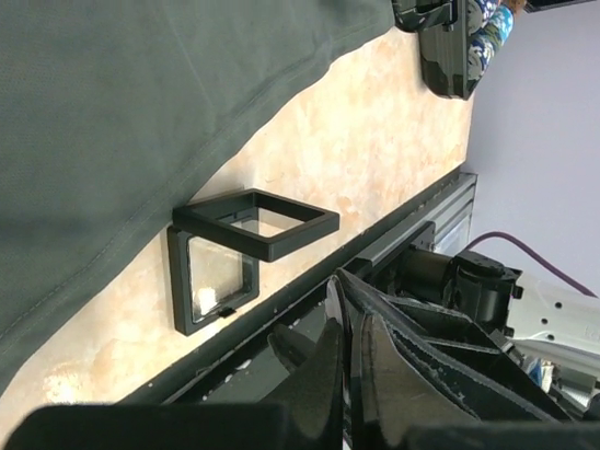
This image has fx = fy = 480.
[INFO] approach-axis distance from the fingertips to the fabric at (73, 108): 10 cm.
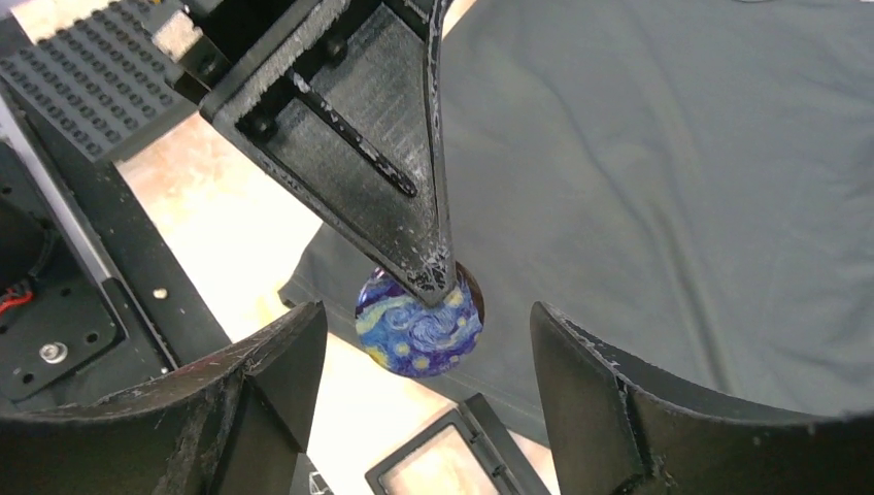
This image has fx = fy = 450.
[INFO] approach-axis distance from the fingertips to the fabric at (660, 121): 27 cm.
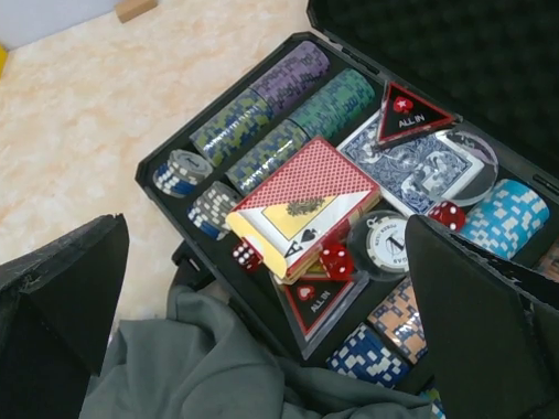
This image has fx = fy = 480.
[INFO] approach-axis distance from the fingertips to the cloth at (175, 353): 3 cm.
